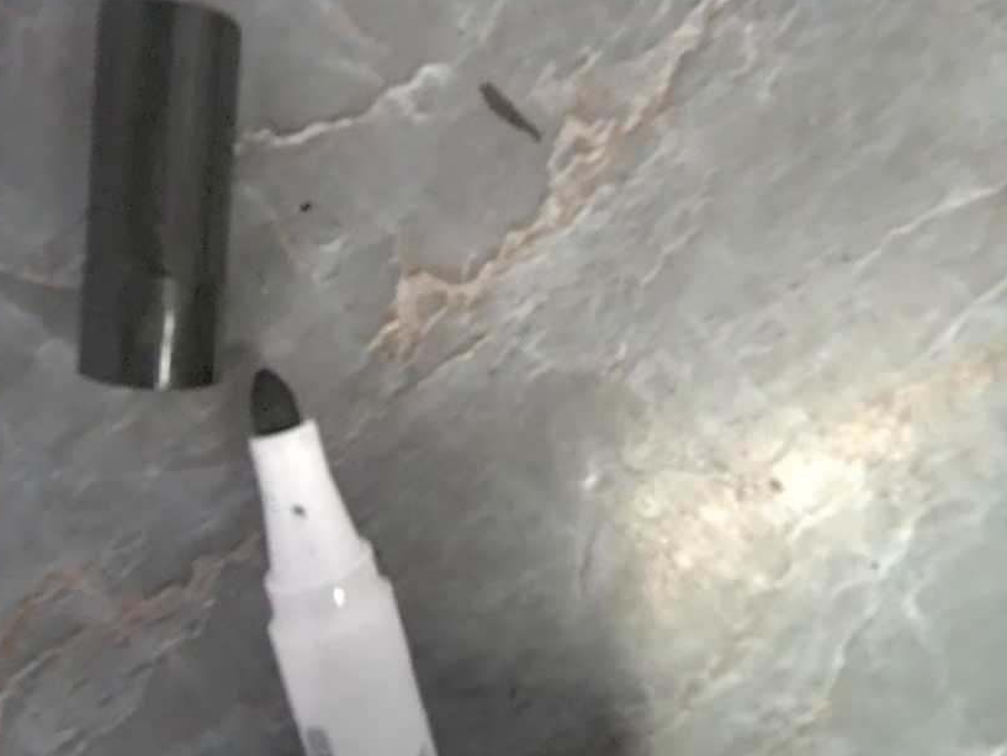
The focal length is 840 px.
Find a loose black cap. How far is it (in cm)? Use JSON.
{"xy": [162, 189], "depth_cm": 7.8}
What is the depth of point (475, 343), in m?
0.09
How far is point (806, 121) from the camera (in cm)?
9.2
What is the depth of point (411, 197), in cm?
9.1
